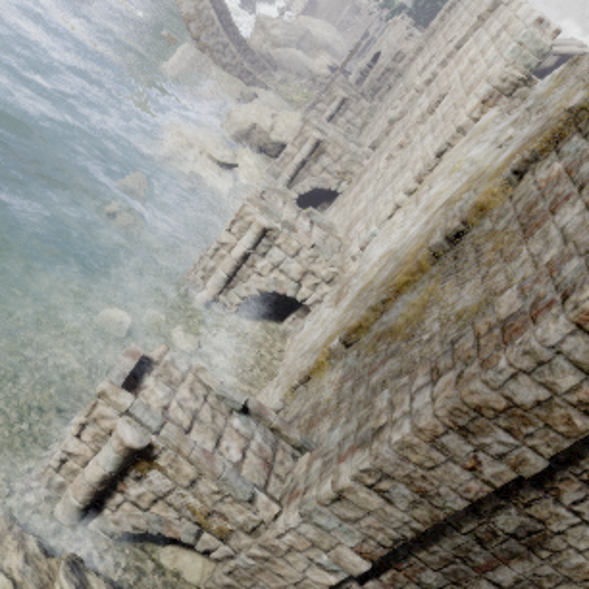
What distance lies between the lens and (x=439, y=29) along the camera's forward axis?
3244 centimetres

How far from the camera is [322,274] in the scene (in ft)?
57.5

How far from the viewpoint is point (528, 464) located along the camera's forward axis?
25.8ft

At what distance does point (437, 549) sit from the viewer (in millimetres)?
9125

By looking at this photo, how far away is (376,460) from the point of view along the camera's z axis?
8.16 meters

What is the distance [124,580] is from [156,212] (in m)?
14.8

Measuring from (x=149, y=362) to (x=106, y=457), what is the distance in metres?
1.76

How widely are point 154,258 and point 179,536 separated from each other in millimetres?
11223

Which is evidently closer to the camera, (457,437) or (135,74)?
(457,437)

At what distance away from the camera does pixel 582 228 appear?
8.70m

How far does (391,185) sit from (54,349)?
11.1 meters

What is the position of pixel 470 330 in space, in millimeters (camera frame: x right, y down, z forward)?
(2146, 497, 8489)

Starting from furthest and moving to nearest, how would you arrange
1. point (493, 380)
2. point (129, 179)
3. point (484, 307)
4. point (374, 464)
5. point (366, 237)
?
point (129, 179) → point (366, 237) → point (484, 307) → point (374, 464) → point (493, 380)

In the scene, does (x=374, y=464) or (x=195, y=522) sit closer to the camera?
(x=374, y=464)

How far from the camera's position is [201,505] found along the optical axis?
933 centimetres

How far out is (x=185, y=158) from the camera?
85.7 feet

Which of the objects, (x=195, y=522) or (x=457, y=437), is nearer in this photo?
(x=457, y=437)

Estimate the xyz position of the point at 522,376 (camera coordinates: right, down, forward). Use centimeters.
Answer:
(242, 94, 739)

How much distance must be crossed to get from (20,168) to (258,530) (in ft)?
51.5

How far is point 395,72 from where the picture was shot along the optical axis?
34710 millimetres

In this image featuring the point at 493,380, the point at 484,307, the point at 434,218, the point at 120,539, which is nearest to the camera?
the point at 493,380

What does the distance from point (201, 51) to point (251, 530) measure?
118ft

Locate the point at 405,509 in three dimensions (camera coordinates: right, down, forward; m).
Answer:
(1.41, 2.89, 8.47)
